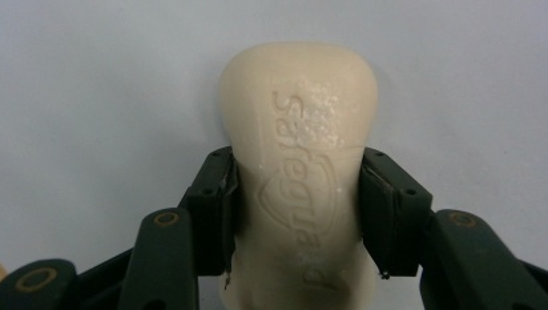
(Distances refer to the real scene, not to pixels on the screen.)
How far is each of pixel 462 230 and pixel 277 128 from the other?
4.7cm

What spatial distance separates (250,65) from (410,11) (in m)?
0.082

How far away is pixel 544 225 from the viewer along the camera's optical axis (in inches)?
4.76

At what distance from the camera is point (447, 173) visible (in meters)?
0.120

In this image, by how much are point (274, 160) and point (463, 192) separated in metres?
0.092

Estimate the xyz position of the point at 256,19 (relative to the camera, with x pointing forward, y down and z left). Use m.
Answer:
(0.117, -0.055, 0.007)

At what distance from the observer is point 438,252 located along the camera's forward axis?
0.201ft

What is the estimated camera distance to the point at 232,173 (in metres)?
0.082

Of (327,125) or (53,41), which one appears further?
(53,41)

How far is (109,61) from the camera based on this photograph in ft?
0.379

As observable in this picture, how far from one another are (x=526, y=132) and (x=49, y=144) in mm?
196

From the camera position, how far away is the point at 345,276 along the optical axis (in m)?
0.077

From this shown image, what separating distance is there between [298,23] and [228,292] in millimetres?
103

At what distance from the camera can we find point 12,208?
11.6 cm

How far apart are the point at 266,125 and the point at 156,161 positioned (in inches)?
2.50

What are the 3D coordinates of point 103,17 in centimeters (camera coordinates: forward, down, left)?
(11.5, -5.6, 6.9)

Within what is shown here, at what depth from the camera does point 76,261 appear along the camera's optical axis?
0.117 metres

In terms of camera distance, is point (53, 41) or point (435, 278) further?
point (53, 41)

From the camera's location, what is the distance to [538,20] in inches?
4.69

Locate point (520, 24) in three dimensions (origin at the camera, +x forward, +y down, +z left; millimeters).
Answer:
(119, -54, -101)

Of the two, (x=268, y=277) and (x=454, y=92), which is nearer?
(x=268, y=277)
